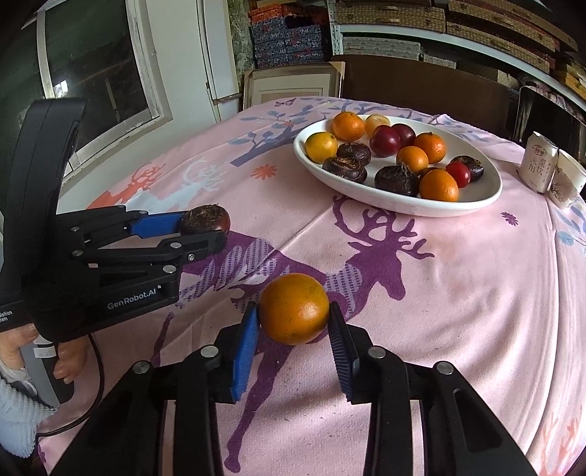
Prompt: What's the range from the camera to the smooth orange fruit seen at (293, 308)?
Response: 4.1 in

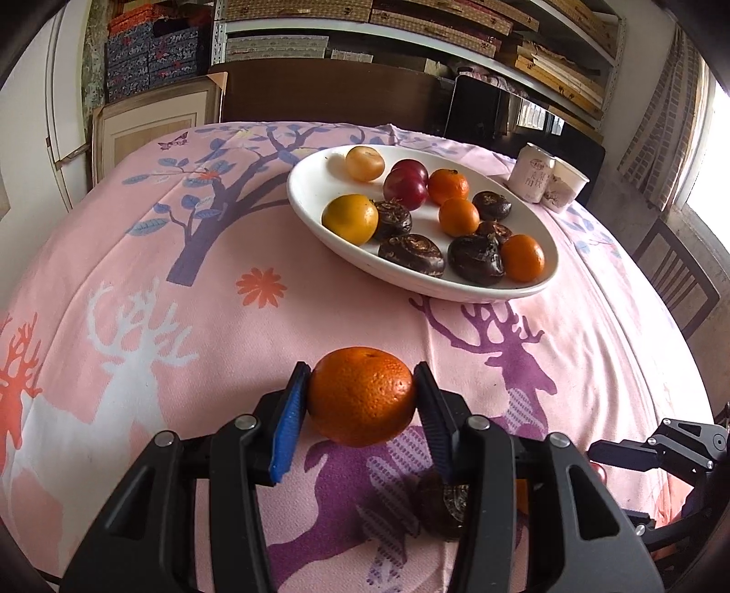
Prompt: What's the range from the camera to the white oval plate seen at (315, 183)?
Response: 9.7 in

